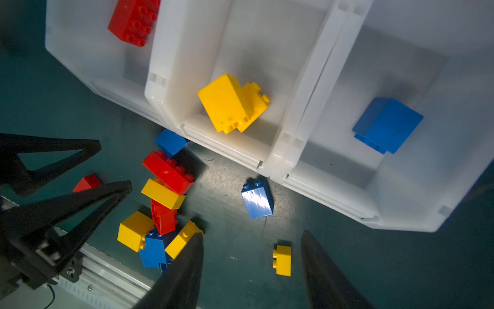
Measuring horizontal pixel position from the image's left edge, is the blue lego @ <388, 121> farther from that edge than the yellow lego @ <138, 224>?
yes
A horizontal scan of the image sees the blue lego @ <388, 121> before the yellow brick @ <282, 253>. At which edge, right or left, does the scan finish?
left
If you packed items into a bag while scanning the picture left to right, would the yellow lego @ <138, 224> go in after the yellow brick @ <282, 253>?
no
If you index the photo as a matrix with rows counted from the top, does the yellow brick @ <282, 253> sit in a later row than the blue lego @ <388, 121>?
yes
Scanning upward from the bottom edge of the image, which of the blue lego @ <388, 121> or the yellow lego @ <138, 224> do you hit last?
the blue lego
